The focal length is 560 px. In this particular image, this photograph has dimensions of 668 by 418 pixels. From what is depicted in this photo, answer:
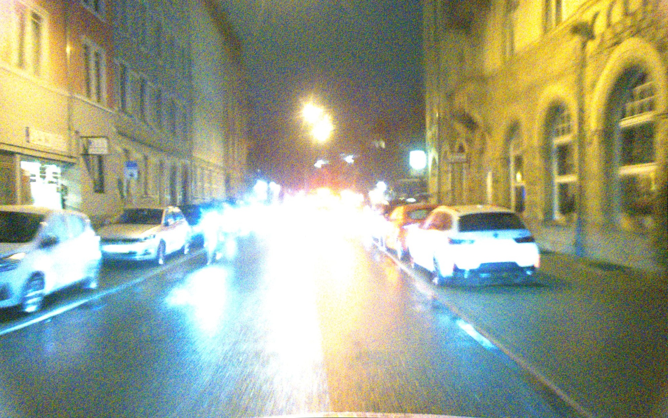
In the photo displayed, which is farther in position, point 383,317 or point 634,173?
point 634,173

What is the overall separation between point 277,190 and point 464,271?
56.0 m

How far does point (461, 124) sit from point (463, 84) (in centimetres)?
247

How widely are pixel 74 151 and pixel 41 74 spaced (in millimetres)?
2976

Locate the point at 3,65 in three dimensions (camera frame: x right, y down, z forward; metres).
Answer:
(-9.29, -3.68, 15.53)

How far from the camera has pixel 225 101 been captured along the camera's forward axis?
51859mm

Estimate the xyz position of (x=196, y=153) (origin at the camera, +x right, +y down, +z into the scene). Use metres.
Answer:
(-10.05, -3.53, 39.59)

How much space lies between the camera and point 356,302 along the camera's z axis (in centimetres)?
911

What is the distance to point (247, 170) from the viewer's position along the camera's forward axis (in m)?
63.8

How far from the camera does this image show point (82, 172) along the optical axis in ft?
67.5

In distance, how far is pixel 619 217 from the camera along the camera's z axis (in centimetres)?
1186

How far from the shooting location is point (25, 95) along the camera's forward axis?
1696 centimetres

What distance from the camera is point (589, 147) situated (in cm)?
1262

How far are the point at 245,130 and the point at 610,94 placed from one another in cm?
5327

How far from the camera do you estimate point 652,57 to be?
1011cm

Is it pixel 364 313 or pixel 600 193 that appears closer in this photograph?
pixel 364 313

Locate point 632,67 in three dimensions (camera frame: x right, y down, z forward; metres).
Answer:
(5.75, -2.57, 11.02)

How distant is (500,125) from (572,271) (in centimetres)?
882

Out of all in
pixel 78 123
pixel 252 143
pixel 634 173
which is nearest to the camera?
pixel 634 173

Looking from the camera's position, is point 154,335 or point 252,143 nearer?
point 154,335

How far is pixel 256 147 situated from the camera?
2721 inches

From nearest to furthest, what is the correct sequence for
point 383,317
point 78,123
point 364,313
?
1. point 383,317
2. point 364,313
3. point 78,123

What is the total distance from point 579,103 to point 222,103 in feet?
135
